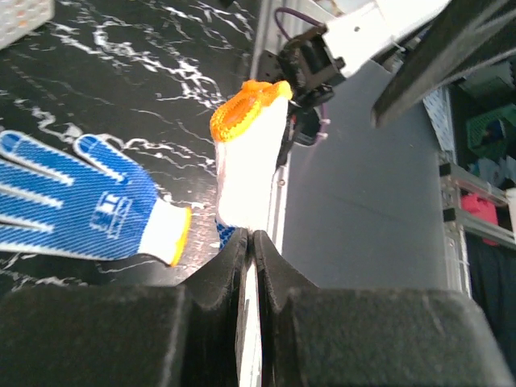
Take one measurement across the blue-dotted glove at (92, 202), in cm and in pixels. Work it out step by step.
Physical span ≈ 13.8 cm
Edges: (89, 258), (97, 137)
Apparent span = √((97 − 89)² + (258 − 137)²) = 121 px
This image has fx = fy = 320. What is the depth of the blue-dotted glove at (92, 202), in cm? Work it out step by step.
Distance from the camera = focal length × physical span ÷ apparent span = 320 × 13.8 ÷ 121 = 36.5 cm
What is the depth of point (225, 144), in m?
0.13
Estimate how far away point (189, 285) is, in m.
0.08
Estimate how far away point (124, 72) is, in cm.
40.7
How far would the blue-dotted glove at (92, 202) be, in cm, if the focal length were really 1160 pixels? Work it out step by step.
Distance from the camera = focal length × physical span ÷ apparent span = 1160 × 13.8 ÷ 121 = 132.3 cm
